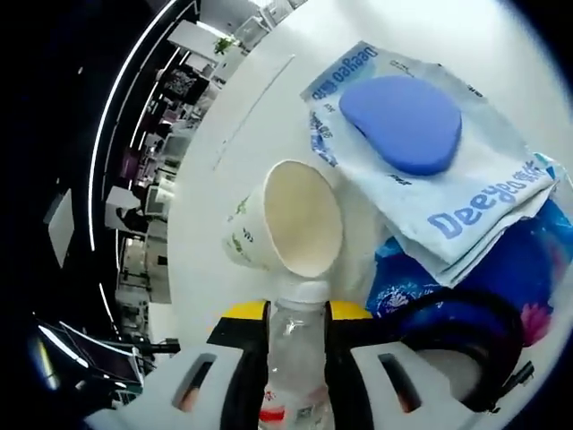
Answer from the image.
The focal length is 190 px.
The nearer to the camera, of the paper cup at 291,219 and the bottle at 298,345, is the paper cup.
The distance from the camera to the surface at 184,117 is 2401 mm.
The vector from the paper cup at 291,219 to the surface at 171,241 has a length of 667 mm.
distance from the bottle at 298,345 to the surface at 402,334 is roughly 90 mm
